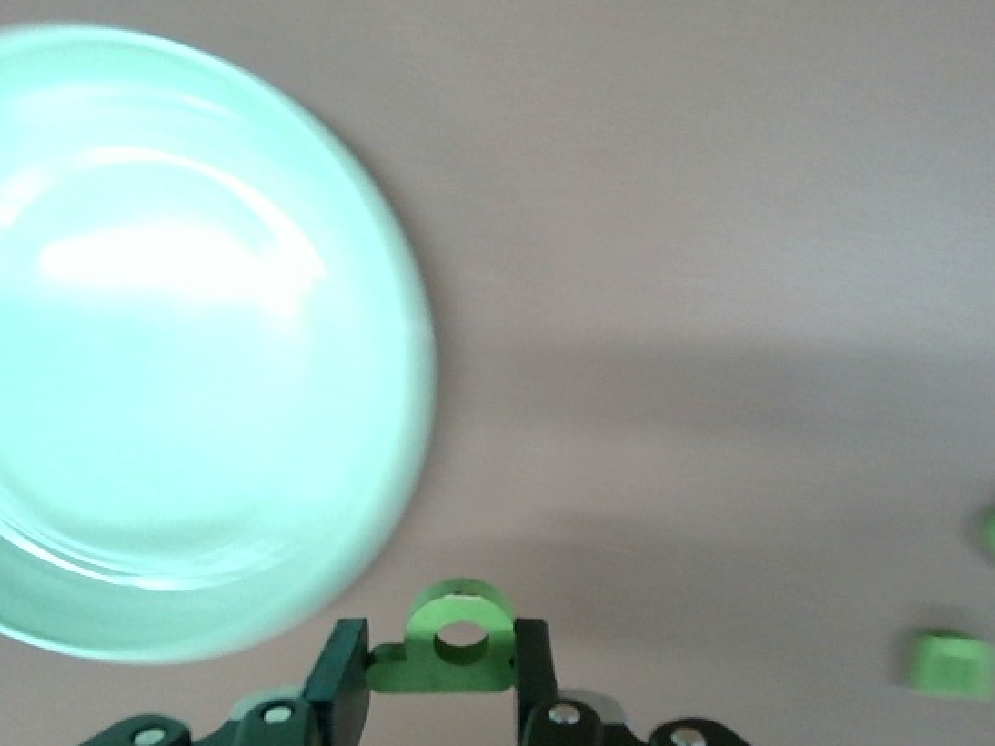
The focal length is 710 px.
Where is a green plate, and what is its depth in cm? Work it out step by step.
Position in the image: (162, 330)
Edges: (163, 40), (163, 661)
Size in pixels = 661 − 40 = 621 px
Real size ≈ 19.7 cm
Distance from the camera = focal length × real size / size in pixels = 710 × 19.7 / 621 = 22.5 cm
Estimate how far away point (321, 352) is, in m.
0.242
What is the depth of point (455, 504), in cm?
25.6
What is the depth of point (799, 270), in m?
0.243
